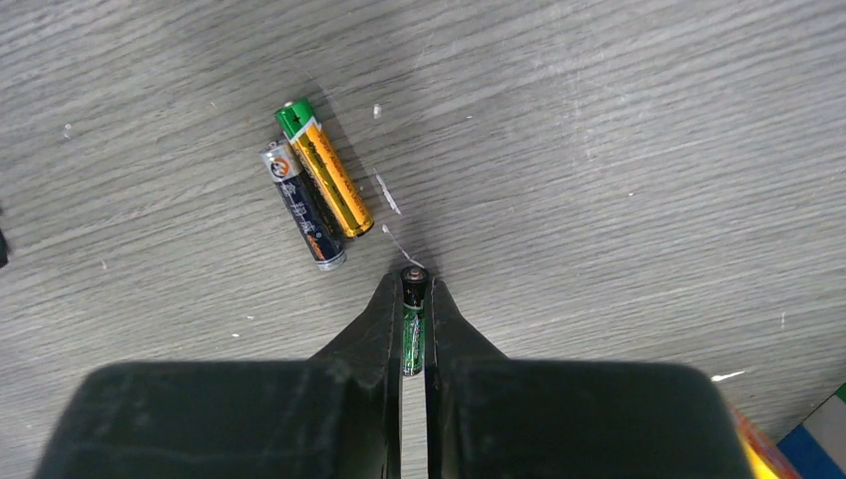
Q: If a horizontal line sweeps up the photo from its bottom edge, which would it touch first, the small dark green cylindrical battery @ (415,274) or the purple-blue battery @ (291,180)? Format: JSON
A: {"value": "the small dark green cylindrical battery"}
Q: Is the purple-blue battery @ (291,180) closer to the image's left edge than to its right edge? Format: JSON
A: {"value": "yes"}
